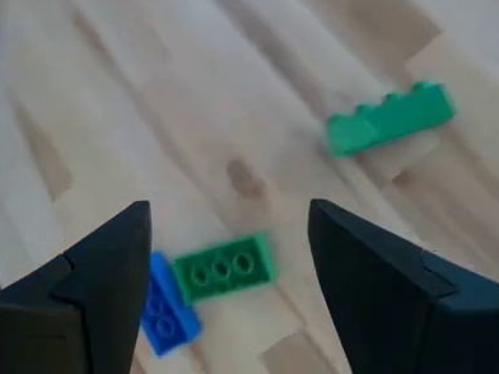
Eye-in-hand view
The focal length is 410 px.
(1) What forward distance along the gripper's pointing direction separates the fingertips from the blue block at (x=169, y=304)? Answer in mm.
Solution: ~136 mm
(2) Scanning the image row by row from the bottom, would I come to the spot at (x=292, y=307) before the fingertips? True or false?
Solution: true
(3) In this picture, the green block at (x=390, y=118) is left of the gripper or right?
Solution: right
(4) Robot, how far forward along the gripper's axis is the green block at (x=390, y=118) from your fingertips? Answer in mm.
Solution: ~122 mm
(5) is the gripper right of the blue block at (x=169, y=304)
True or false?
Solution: true
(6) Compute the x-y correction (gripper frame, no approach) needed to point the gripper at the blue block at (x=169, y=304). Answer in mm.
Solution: left: 30 mm and down: 150 mm
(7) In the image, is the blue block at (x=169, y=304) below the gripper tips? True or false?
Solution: true
